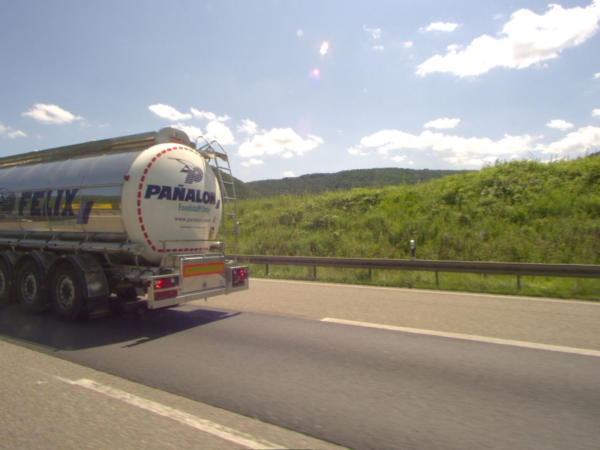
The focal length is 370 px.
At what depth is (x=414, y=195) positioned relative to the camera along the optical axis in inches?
690

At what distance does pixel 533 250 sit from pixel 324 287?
7.34 metres

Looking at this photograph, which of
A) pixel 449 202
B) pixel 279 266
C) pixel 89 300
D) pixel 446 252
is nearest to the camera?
pixel 89 300

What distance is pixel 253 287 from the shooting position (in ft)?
22.5

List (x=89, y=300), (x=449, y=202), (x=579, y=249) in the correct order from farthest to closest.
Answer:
(x=449, y=202)
(x=579, y=249)
(x=89, y=300)

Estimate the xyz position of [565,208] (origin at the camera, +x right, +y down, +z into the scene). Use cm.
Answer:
(945, -56, 1372)

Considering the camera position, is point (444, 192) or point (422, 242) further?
point (444, 192)

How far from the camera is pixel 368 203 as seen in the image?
18.4 meters

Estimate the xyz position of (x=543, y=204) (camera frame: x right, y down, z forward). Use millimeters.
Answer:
(8926, -708, 14073)

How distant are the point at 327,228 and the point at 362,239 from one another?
2027 mm

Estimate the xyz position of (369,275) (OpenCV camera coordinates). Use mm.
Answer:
(2245, 1583, 12165)

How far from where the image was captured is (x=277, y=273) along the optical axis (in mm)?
13718

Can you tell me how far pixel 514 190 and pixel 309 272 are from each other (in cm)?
906

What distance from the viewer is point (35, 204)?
23.3 feet

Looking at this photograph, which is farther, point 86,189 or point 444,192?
point 444,192

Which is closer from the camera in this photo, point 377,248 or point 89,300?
point 89,300

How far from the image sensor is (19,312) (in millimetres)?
6988

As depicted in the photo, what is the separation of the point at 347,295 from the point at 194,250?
4705 millimetres

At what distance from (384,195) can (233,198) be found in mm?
12929

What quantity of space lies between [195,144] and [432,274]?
9.36 meters

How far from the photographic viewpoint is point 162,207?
568 cm

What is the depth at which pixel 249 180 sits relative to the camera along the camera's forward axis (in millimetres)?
7342

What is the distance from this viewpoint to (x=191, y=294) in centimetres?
558
